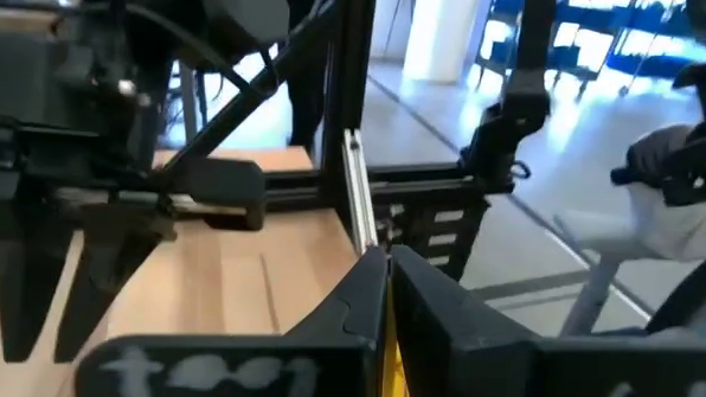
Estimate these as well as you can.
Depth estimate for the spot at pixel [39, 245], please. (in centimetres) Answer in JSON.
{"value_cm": 18.9}
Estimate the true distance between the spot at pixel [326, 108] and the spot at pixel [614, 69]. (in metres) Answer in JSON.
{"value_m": 4.623}
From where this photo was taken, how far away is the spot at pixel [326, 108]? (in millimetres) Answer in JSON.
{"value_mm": 432}
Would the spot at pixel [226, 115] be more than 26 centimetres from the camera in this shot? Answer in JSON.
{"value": true}
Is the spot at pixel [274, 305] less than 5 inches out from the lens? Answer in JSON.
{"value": false}
